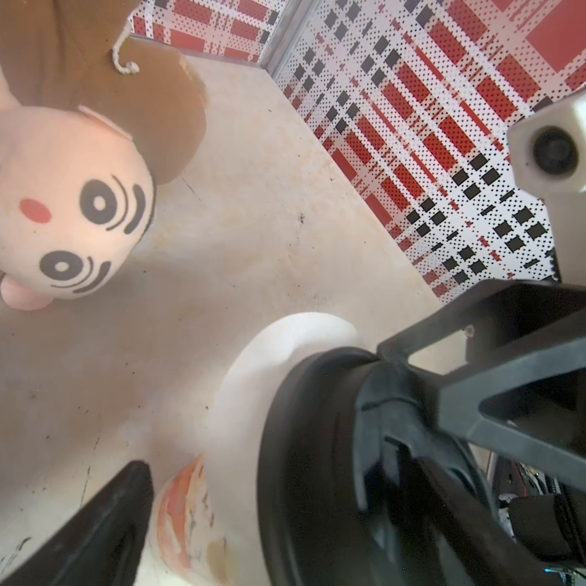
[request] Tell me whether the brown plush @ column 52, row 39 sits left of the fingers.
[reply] Yes.
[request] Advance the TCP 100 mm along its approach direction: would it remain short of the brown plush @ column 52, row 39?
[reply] Yes.
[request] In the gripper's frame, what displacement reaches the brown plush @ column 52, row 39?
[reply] Left by 151 mm / up by 129 mm / forward by 206 mm.
